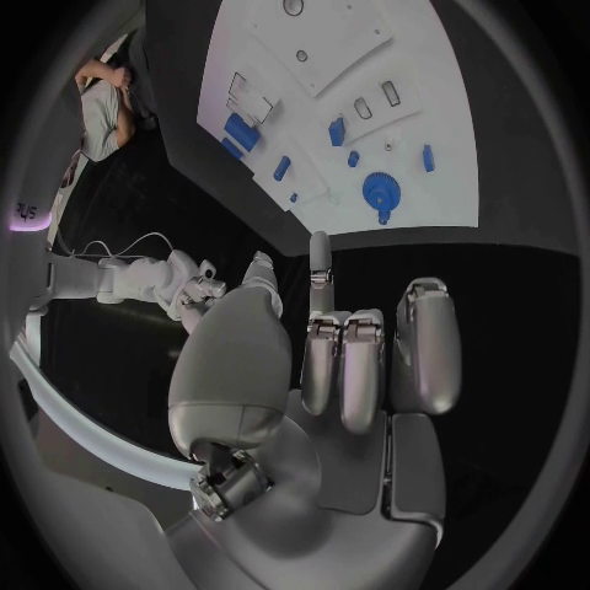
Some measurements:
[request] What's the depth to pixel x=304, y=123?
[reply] 18.7 centimeters.
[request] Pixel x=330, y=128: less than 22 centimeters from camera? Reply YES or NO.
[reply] YES.
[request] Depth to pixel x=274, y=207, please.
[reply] 41.4 centimeters.
